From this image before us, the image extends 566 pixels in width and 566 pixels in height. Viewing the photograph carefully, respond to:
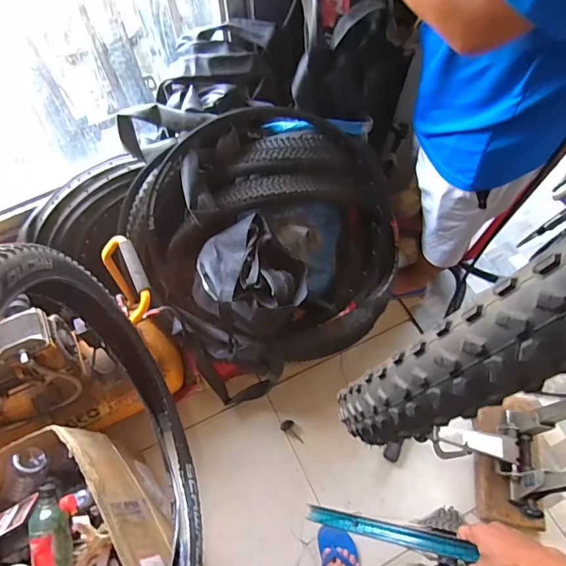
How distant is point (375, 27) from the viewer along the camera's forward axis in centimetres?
100.7

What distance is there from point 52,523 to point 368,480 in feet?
2.811

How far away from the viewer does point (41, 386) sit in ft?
3.564

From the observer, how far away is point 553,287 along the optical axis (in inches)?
8.54

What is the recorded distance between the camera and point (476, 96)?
0.772 m

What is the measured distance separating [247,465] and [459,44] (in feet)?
3.965

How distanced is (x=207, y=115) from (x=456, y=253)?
708mm

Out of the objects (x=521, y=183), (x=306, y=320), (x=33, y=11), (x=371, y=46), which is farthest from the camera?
(x=33, y=11)

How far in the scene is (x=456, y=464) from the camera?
4.200 feet

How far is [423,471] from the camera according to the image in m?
1.293

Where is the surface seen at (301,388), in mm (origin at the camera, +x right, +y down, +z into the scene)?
(59, 343, 1402)

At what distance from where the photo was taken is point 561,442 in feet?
4.399

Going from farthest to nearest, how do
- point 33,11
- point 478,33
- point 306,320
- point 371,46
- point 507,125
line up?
point 33,11 → point 306,320 → point 371,46 → point 507,125 → point 478,33

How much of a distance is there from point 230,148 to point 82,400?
750 mm

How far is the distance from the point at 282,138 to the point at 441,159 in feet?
1.203

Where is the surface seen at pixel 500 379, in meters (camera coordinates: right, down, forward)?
(0.123, 0.055, 0.243)

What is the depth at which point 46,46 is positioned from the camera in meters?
1.597

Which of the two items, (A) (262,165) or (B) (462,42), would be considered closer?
(B) (462,42)

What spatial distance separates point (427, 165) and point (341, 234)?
1.061 feet

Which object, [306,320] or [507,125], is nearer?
[507,125]

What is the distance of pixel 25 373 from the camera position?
966 mm

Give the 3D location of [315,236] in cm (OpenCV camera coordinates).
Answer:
(8.9, -12.9, 118.5)

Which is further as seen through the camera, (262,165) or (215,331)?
(215,331)
